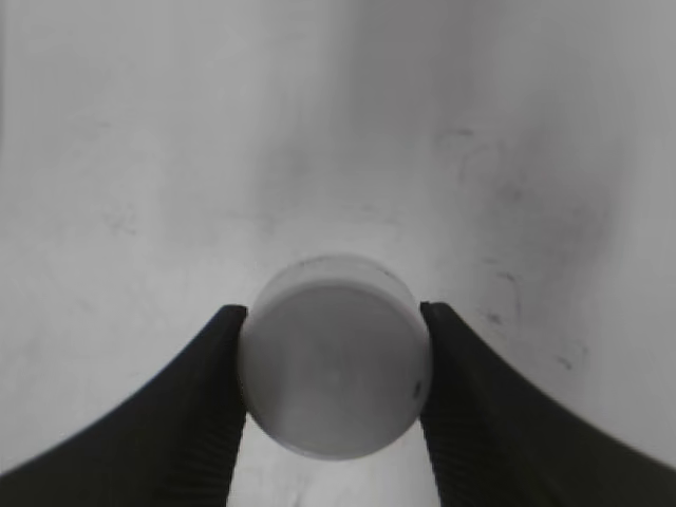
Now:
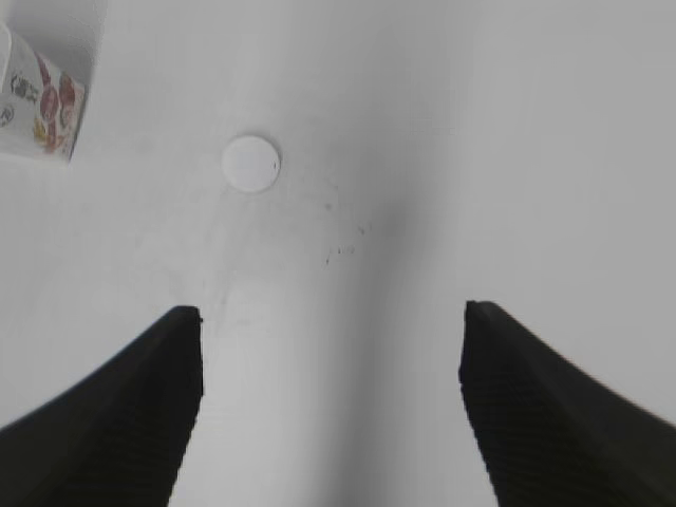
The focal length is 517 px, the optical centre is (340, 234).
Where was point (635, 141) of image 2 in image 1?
out of view
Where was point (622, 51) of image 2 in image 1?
out of view
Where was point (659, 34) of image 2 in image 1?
out of view
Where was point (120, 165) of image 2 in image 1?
[84, 271]
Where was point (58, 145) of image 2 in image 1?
out of view
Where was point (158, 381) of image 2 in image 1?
on the gripper
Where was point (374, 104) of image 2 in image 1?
[590, 98]
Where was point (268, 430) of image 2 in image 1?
out of view
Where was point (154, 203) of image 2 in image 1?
[156, 335]
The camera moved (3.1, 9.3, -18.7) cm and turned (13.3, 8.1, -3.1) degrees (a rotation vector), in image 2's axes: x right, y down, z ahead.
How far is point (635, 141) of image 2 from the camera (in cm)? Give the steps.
In image 1: out of view, so can't triangulate
Depth by eye ≈ 38.5 cm
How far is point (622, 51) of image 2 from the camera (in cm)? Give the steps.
In image 1: out of view, so can't triangulate
Depth by eye ≈ 38.5 cm
